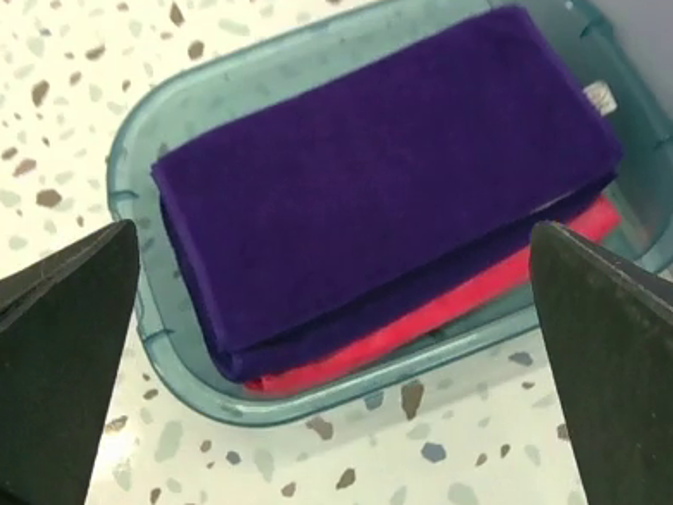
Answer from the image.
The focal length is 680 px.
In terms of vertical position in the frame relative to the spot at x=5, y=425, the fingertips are further up.
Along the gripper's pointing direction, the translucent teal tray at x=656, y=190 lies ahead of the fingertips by 0.185 m.
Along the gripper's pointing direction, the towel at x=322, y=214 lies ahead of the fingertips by 0.176 m.
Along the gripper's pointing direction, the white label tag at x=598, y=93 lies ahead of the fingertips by 0.260 m.
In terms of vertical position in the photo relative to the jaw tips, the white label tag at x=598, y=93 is further up.
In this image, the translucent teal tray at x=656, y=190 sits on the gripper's right.
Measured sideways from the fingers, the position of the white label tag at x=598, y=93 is 0.185 m right.
